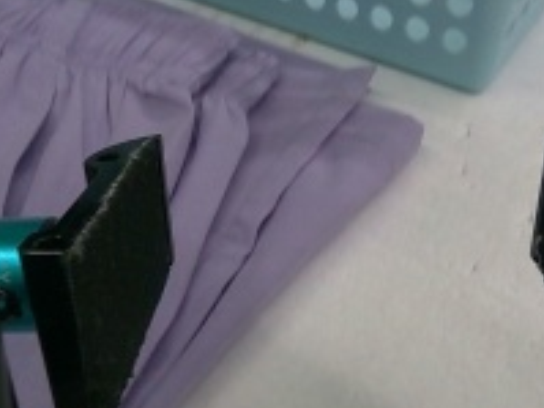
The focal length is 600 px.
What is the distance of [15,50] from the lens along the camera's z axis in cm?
21.7

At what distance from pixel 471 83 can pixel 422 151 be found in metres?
0.037

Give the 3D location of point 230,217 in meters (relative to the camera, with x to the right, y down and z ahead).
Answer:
(-0.012, 0.004, 0.180)

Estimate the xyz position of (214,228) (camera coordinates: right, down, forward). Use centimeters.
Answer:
(-1.7, 0.7, 17.8)

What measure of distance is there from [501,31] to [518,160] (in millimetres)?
45

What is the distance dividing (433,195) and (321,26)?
0.303 ft

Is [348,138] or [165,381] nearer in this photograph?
[165,381]

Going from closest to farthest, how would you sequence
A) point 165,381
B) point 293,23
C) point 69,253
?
1. point 69,253
2. point 165,381
3. point 293,23

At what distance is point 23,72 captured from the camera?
212mm

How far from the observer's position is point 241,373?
15.7cm

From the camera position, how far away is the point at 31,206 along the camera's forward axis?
7.59 inches

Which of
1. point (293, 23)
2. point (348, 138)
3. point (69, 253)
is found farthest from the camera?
point (293, 23)

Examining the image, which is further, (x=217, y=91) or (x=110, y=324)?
(x=217, y=91)

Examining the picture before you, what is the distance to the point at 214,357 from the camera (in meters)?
0.159

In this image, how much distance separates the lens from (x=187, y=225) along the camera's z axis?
0.177m

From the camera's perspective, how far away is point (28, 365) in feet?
0.523

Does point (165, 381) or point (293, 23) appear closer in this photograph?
point (165, 381)

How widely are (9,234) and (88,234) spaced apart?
13 millimetres

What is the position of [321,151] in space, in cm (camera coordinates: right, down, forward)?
(1.6, -1.7, 19.2)

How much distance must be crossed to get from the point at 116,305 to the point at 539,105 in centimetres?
18.7

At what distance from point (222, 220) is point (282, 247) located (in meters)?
0.020

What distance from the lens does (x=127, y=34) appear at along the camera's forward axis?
241 millimetres

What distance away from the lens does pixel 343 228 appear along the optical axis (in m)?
0.187
